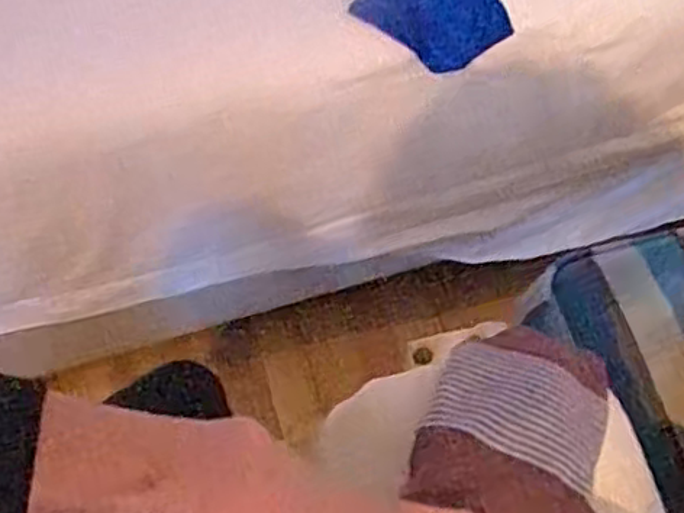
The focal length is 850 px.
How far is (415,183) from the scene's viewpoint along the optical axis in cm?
100.3

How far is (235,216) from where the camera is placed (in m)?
0.96

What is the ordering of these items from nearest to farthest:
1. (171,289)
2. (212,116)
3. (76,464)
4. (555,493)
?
(76,464) → (555,493) → (212,116) → (171,289)

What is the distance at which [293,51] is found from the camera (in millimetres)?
863

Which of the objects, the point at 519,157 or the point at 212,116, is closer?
the point at 212,116

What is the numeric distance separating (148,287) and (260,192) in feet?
0.61

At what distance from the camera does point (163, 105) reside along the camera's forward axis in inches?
33.28

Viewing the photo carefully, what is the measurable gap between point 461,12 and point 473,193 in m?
0.25

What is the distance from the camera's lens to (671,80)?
0.99 m

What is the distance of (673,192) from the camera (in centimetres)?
117.6

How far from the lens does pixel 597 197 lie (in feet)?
3.76

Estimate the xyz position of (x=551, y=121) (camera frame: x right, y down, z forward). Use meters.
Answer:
(0.249, -0.162, 0.992)

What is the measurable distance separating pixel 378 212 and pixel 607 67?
31.7 centimetres

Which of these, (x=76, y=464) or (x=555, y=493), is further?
(x=555, y=493)

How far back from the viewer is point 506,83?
3.035 ft

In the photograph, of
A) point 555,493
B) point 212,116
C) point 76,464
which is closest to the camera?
point 76,464

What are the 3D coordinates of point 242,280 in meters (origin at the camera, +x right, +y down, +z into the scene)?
(-0.122, 0.029, 1.062)

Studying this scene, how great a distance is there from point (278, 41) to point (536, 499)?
0.56 meters

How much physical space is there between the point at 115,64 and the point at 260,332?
1.566 feet

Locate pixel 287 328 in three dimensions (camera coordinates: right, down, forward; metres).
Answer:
(-0.075, 0.100, 1.208)

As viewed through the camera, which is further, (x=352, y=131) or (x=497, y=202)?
(x=497, y=202)

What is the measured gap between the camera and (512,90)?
93.6cm

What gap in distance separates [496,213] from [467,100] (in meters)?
0.21
